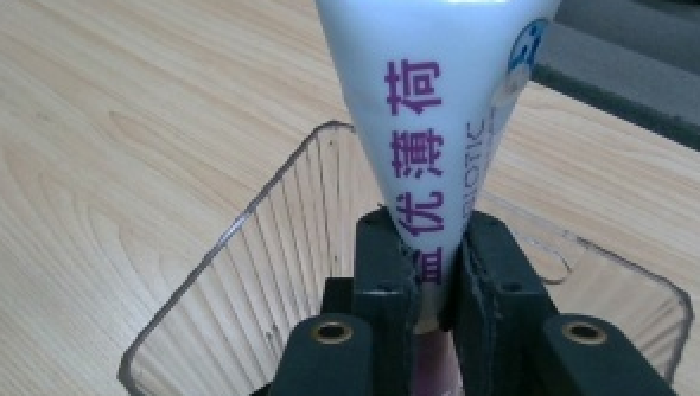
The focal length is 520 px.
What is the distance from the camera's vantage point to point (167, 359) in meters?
0.13

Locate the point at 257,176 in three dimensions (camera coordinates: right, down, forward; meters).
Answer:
(-0.051, -0.012, 0.293)

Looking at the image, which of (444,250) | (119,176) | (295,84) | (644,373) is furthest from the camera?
(295,84)

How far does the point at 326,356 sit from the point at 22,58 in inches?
14.91

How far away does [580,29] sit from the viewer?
137.5cm

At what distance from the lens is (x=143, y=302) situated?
246 mm

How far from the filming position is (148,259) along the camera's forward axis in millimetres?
260

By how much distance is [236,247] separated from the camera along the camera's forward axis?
138 millimetres

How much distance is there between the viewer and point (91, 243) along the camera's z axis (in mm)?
266

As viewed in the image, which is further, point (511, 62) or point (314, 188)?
point (314, 188)

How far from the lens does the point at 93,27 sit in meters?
0.38

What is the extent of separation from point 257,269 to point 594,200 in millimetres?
214

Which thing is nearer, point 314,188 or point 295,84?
point 314,188

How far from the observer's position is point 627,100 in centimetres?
120.7

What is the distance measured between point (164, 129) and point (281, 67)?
8.7 cm

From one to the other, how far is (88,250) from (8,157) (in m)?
0.09

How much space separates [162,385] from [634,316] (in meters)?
0.12

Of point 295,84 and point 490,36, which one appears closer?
point 490,36

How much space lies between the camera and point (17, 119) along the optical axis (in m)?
0.32

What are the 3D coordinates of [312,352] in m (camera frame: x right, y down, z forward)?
(-0.005, 0.019, 0.065)

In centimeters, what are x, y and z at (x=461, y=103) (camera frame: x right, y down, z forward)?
(1.5, -1.3, 7.0)

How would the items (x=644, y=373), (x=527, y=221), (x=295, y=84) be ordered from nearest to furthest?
(x=644, y=373) → (x=527, y=221) → (x=295, y=84)
